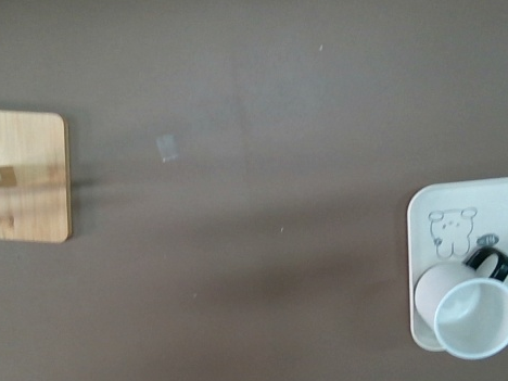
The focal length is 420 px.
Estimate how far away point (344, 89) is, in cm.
49.6
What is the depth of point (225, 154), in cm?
51.7
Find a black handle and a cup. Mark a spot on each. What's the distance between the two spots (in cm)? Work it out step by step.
Black handle: at (483, 253), depth ≈ 50.6 cm
Cup: at (471, 310), depth ≈ 54.9 cm
Offset in the image plane ≈ 7.7 cm
Depth offset = 54.9 − 50.6 = 4.3 cm
Straight-line distance = √(offset in the image plane² + depth offset²) = √(7.7² + 4.3²) = 8.8 cm
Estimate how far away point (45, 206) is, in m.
0.53
